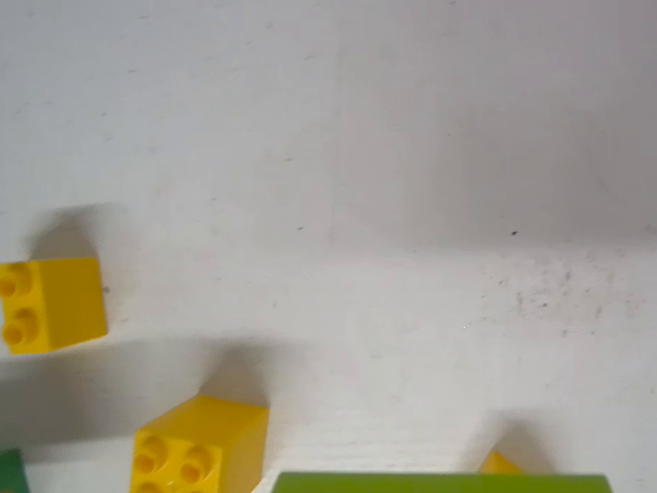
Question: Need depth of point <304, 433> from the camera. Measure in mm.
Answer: 206 millimeters

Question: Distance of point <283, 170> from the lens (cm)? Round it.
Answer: 21 centimeters

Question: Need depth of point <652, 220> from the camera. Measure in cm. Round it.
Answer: 17 centimeters

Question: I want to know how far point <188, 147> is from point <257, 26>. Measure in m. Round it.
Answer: 0.05 meters

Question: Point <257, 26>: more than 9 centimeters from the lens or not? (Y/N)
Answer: Y

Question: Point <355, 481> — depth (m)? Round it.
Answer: 0.08 meters

